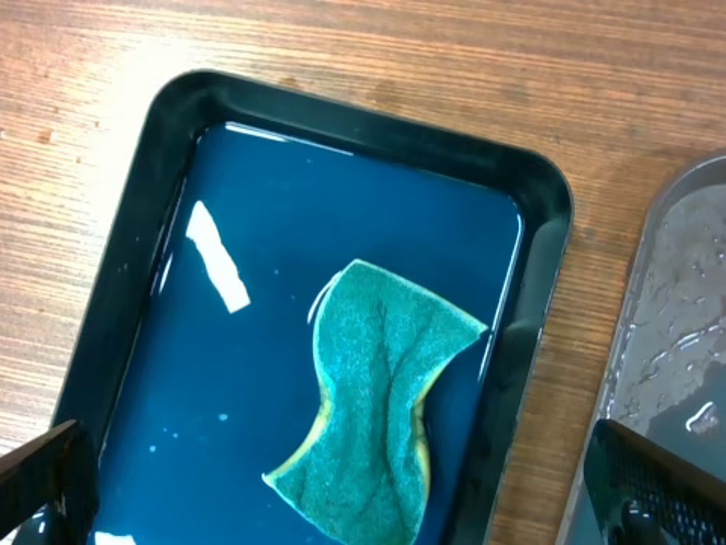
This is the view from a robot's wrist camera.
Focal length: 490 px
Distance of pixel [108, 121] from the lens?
About 25.4 cm.
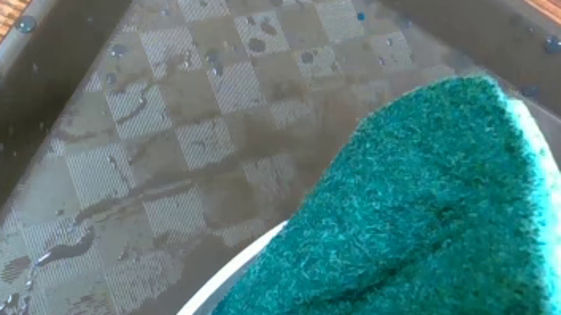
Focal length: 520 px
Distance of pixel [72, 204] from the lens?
About 10.4 cm.
